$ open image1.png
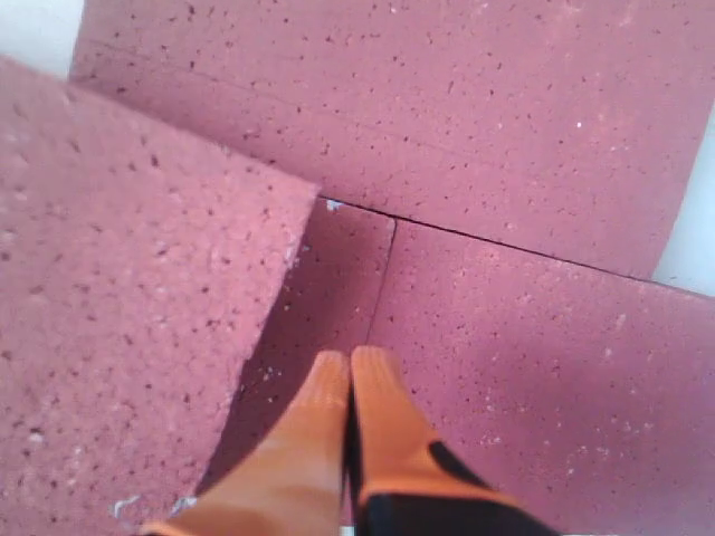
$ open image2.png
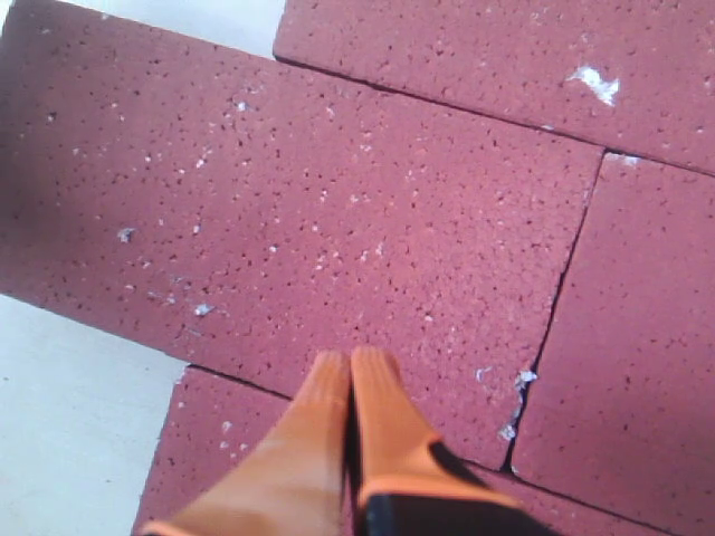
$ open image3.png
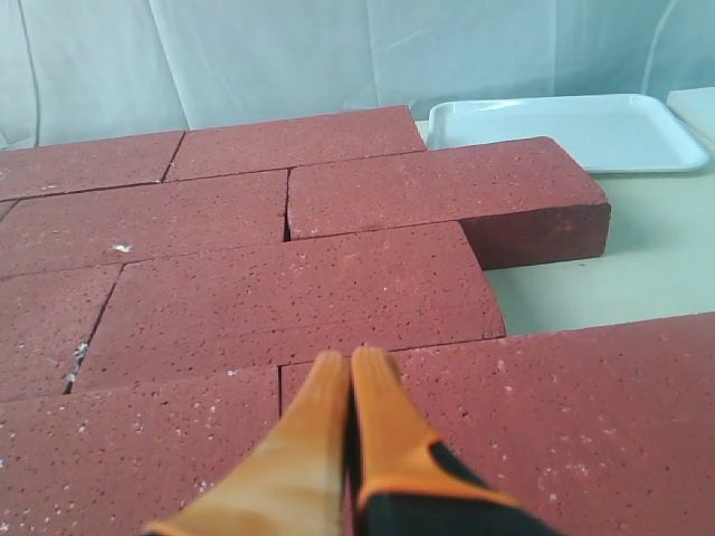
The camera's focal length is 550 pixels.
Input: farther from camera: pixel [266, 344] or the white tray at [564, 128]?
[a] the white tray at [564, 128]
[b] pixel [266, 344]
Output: a
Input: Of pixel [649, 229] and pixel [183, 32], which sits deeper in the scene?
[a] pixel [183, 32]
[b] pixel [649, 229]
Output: a
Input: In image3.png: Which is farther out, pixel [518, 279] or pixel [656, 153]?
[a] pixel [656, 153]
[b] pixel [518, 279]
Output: a
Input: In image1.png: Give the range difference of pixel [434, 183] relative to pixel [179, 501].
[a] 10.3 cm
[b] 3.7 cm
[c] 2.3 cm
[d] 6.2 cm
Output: d
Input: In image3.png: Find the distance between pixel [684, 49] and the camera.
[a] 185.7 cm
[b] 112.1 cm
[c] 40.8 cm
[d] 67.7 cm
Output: d
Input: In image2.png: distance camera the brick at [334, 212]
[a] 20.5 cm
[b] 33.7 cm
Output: a
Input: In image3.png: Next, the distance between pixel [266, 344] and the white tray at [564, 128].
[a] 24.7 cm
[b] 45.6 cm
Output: b
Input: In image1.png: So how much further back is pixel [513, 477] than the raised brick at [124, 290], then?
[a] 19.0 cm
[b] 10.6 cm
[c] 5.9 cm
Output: b
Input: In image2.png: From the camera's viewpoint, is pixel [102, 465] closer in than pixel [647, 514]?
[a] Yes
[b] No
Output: b
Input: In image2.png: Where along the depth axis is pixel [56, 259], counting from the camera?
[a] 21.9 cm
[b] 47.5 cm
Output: a
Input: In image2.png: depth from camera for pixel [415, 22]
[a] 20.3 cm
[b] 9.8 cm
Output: a
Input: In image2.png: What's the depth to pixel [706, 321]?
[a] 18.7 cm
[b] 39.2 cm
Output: a
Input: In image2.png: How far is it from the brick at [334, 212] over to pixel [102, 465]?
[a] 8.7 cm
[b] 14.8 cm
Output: b
